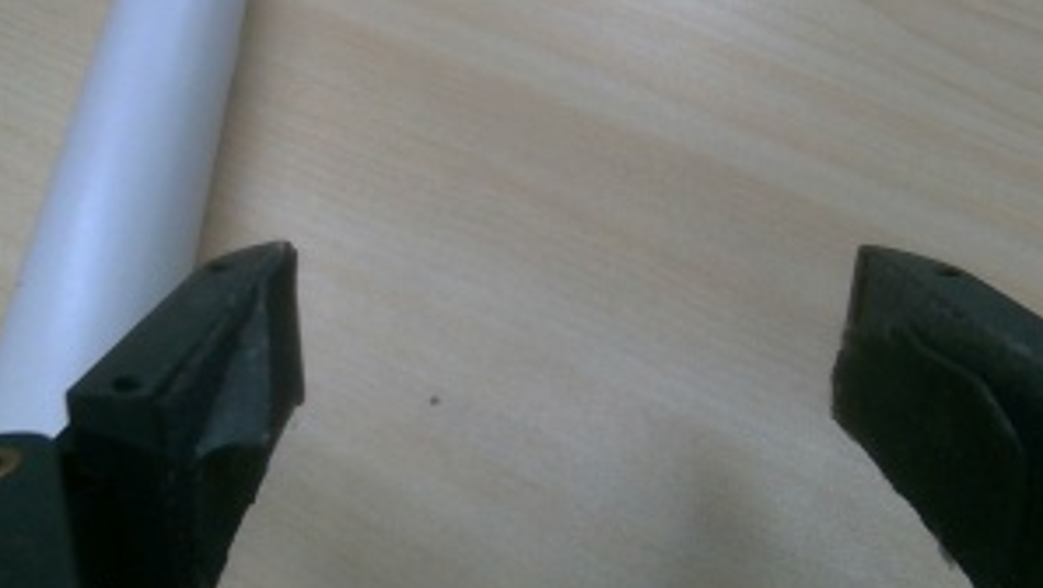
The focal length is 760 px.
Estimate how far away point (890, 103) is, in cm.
17.1
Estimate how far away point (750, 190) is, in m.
0.158
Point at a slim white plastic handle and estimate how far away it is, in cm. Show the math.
Location: (110, 257)
Edges: (78, 112), (211, 156)
Apparent span = sqrt((211 - 78)**2 + (156 - 112)**2) = 140 px
True span ~ 2.4 cm
Depth = focal length * true span / apparent span = 760 * 2.4 / 140 = 13.0 cm
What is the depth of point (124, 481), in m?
0.064
